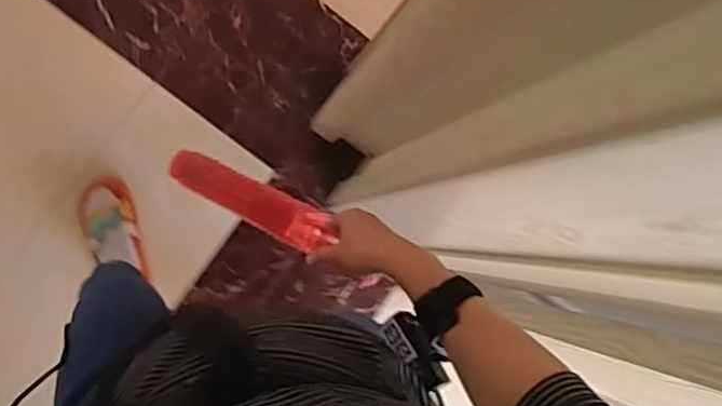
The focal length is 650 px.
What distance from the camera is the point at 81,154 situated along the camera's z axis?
4.593ft

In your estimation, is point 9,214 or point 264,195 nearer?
point 264,195

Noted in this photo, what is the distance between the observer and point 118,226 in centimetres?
133.9

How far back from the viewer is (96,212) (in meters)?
1.345

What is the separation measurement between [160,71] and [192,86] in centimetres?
7.8

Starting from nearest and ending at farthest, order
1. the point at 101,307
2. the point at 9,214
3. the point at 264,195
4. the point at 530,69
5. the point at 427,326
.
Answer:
the point at 427,326 → the point at 530,69 → the point at 264,195 → the point at 101,307 → the point at 9,214

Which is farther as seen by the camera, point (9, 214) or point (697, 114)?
point (9, 214)

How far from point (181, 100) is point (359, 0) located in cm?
47.9

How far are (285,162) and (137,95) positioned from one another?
35.9 centimetres

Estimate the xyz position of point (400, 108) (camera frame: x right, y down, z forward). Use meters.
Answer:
(0.061, -0.147, 1.000)

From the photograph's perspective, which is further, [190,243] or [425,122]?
[190,243]

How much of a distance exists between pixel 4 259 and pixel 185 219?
0.399 meters

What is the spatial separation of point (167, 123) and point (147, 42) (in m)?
0.196

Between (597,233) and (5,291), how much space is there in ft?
4.174

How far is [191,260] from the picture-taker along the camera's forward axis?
4.626 ft

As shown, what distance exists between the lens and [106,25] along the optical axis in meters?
1.394

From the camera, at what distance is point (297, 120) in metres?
1.471

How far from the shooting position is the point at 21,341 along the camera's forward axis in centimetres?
137.6

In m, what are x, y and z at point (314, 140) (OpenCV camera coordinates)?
(-0.108, -0.144, 1.481)

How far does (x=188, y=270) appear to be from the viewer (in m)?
1.409

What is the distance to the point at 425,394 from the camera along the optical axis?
0.547 m

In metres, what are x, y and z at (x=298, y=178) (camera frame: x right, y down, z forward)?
(-0.144, -0.056, 1.465)

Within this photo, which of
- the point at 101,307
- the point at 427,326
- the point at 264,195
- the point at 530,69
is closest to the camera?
the point at 427,326
